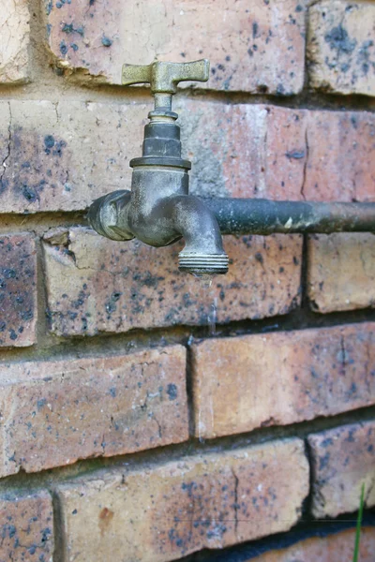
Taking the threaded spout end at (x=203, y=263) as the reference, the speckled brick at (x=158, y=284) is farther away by 5.6 inches.
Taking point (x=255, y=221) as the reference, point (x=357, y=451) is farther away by 5.7 inches.
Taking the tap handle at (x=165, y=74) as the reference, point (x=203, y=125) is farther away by 4.4 inches.
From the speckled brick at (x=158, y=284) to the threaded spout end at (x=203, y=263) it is 5.8 inches.
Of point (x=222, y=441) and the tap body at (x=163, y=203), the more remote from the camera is point (x=222, y=441).
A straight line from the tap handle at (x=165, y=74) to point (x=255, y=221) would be 5.1 inches long.
